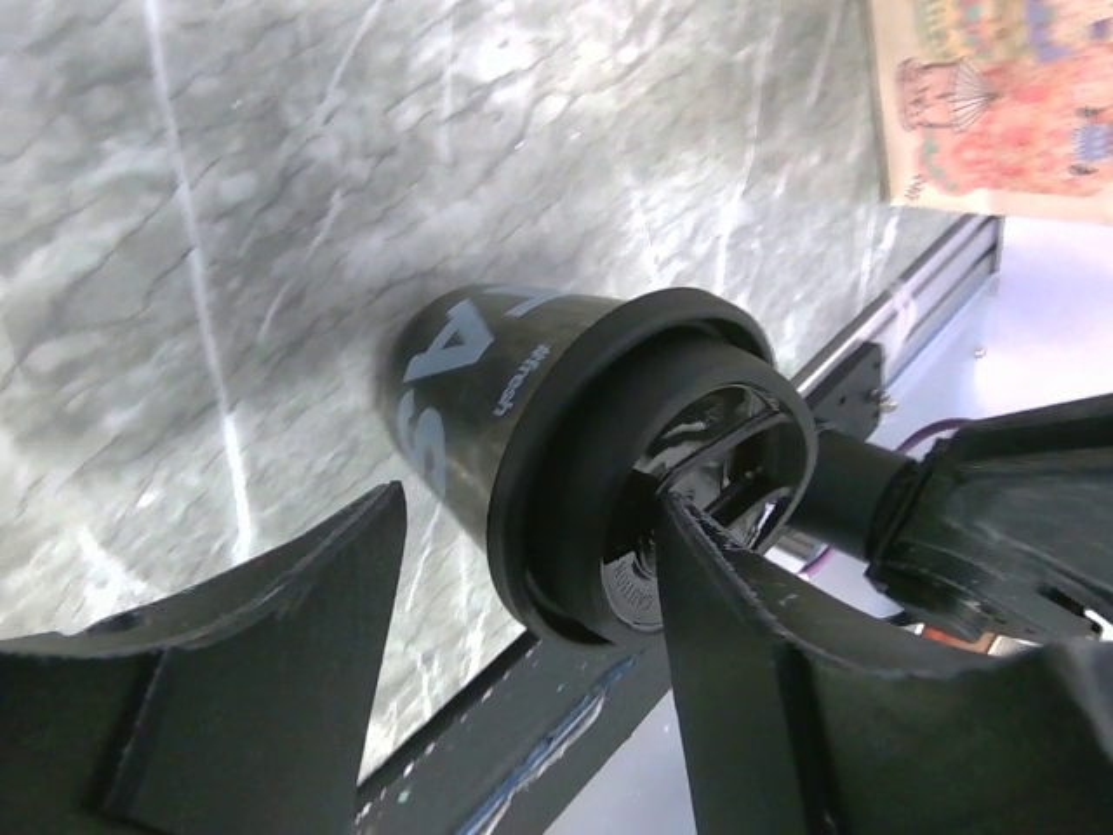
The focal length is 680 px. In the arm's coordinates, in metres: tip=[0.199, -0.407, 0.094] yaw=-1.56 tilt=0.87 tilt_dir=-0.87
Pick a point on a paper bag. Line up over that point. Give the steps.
Paper bag: at (995, 86)
Going straight down, the gripper lands at: (527, 502)
Gap right in the image ~ 0.287 m
Gap up in the image ~ 0.103 m
Image right, in the arm's axes = (cos(yaw), sin(yaw)) = (cos(-1.56), sin(-1.56)) = (0.011, -1.000)
Image up, in the arm's axes = (-sin(yaw), cos(yaw)) = (1.000, 0.011)
Move = gap right * image right + gap up * image up = 0.287 * (0.011, -1.000) + 0.103 * (1.000, 0.011) = (0.106, -0.286) m
Target = tip + move = (0.199, -0.407) + (0.106, -0.286) = (0.305, -0.693) m
Length of the move = sqrt(0.106**2 + (-0.286)**2) = 0.305 m
Lined up before moving (within 0.02 m)? 0.305 >= 0.02, so no
